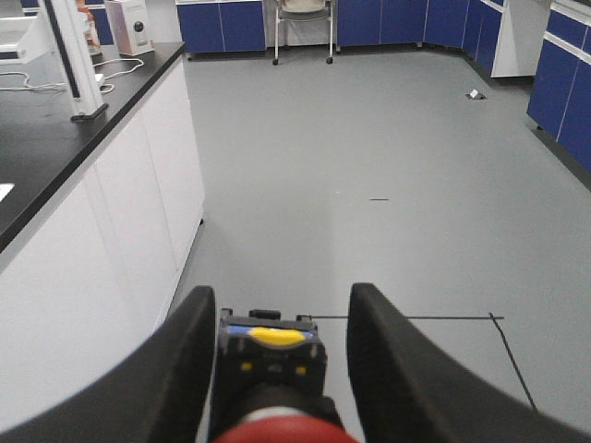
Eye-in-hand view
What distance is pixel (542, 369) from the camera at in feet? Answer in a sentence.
That's 4.3 ft.
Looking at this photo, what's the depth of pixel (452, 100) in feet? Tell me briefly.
10.2 ft or so.
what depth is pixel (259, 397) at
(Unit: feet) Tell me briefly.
Depth: 0.4 ft.
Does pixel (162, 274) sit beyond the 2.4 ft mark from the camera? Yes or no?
yes
